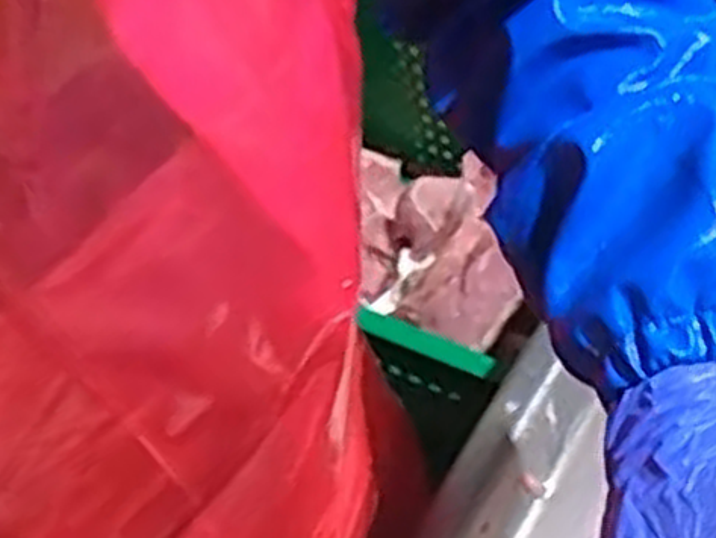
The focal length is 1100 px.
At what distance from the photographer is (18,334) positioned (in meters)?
0.225

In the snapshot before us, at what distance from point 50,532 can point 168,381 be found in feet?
0.141

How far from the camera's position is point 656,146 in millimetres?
339

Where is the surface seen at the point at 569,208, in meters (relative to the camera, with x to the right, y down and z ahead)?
(0.066, -0.019, 0.344)

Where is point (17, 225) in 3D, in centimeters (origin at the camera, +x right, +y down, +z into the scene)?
(-5.6, -0.6, 21.5)

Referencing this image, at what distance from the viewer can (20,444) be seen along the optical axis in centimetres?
24.0

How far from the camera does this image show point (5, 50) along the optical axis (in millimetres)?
202

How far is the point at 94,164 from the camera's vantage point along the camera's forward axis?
0.223 m

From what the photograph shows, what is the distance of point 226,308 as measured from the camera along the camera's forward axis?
266 mm

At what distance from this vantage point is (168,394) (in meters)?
0.264

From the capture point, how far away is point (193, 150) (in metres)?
0.242

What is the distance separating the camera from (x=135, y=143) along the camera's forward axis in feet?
0.752

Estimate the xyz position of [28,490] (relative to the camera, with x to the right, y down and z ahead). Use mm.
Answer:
(-65, 47, 250)
